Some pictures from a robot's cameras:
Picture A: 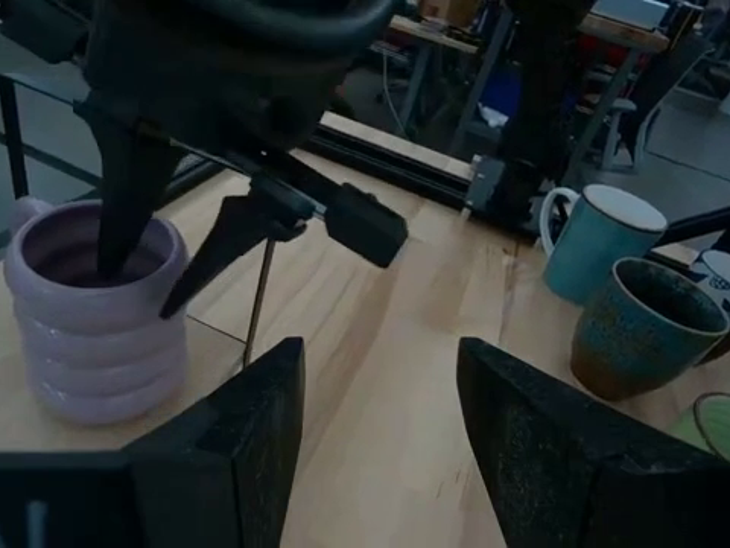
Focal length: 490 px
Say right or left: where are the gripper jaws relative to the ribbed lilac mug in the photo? right
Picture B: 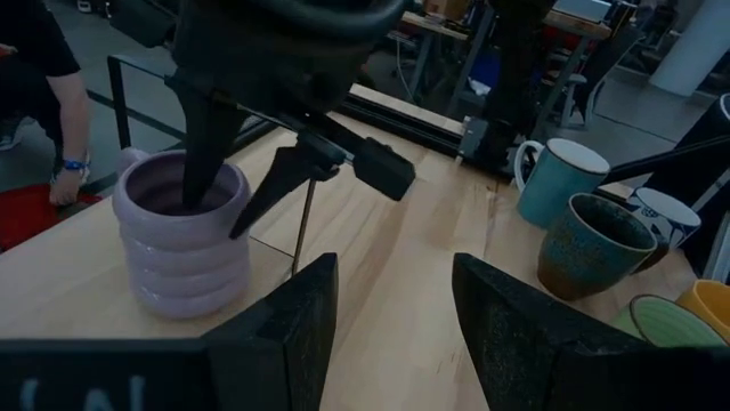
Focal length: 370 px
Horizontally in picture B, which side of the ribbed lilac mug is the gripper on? right
